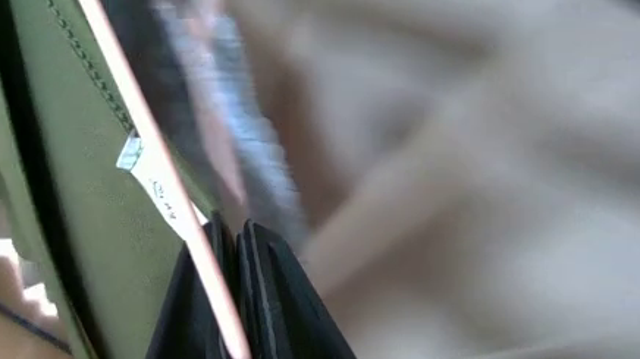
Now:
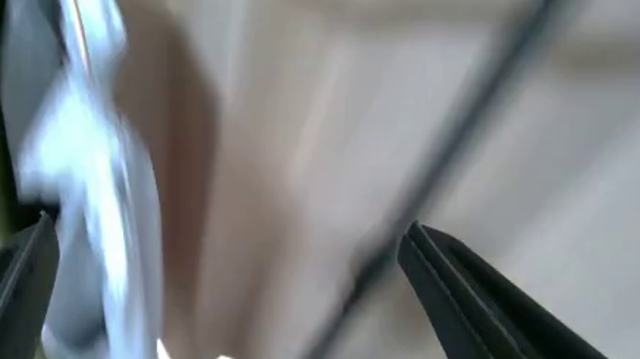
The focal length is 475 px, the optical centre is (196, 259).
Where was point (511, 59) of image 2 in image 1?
out of view
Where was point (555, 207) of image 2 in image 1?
out of view
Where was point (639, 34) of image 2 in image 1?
out of view
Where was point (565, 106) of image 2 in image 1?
out of view
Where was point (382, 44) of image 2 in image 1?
[564, 172]
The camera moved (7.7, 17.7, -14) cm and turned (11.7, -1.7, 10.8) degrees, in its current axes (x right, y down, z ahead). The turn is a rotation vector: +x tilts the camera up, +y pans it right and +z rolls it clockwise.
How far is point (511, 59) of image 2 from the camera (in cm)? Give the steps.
In image 1: out of view, so can't triangulate
Depth ~ 44.0 cm
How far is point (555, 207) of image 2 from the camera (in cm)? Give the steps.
In image 1: out of view, so can't triangulate
Depth ~ 53.6 cm
